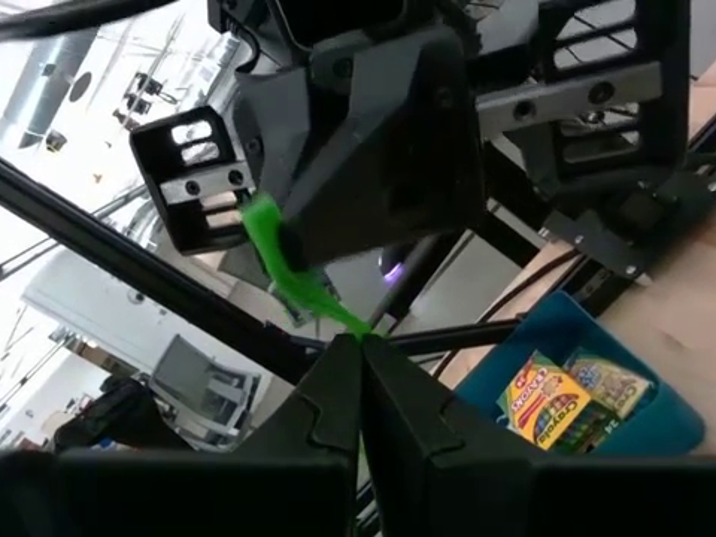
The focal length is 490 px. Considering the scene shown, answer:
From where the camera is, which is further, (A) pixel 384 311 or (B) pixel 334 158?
(A) pixel 384 311

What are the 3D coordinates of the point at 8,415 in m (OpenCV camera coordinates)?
(-3.295, 1.387, 4.254)

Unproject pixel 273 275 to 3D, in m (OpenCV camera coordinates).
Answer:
(-0.019, 0.002, 0.108)

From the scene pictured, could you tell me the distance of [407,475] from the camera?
68 mm

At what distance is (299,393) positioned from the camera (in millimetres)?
75

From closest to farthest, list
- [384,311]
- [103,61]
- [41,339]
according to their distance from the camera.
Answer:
1. [384,311]
2. [103,61]
3. [41,339]

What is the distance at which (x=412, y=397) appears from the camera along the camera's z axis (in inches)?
2.95

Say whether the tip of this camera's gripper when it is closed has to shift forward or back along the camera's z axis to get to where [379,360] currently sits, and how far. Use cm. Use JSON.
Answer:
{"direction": "back", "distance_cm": 1.9}

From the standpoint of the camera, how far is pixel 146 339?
3724mm

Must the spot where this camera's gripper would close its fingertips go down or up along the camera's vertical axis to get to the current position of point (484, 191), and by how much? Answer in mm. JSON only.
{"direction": "up", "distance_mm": 43}

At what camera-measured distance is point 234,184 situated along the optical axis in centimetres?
19.3

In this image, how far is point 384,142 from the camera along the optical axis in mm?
138

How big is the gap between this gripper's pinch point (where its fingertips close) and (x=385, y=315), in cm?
88.5

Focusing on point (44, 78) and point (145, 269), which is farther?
point (44, 78)

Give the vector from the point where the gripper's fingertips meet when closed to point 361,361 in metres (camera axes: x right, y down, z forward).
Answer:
(0.001, -0.002, -0.019)

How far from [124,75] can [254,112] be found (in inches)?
176.03

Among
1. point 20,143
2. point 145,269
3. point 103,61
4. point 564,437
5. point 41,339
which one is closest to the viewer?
point 564,437

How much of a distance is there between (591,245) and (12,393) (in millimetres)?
5242

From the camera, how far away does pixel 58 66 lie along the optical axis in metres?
3.332

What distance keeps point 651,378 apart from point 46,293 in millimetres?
4100

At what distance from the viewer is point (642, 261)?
53.6cm

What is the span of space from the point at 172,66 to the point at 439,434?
4842 mm

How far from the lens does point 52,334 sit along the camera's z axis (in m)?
4.333

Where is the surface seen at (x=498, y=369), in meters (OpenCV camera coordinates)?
(0.160, 0.116, 0.574)

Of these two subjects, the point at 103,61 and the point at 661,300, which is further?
the point at 103,61

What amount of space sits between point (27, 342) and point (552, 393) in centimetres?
506.9

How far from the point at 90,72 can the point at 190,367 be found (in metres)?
2.424
